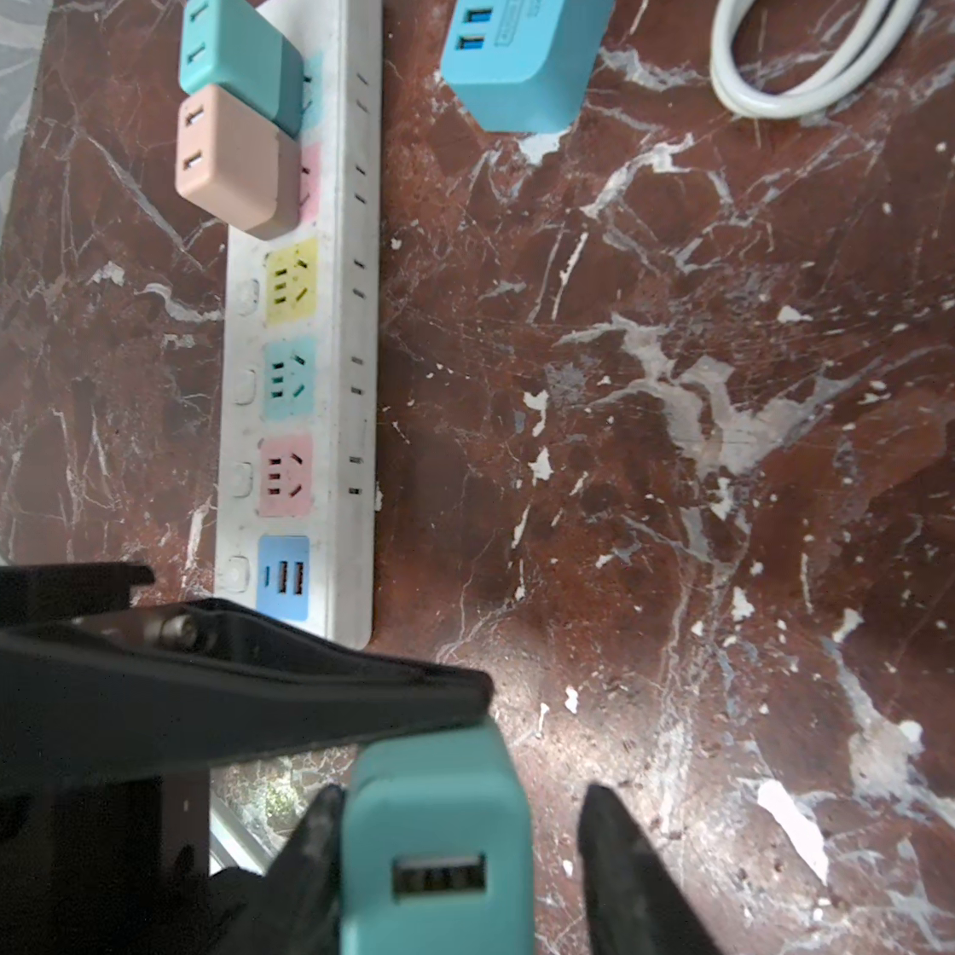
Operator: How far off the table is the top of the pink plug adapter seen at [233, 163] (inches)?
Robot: ~3.0 inches
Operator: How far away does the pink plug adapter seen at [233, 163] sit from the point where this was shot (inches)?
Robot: ~9.3 inches
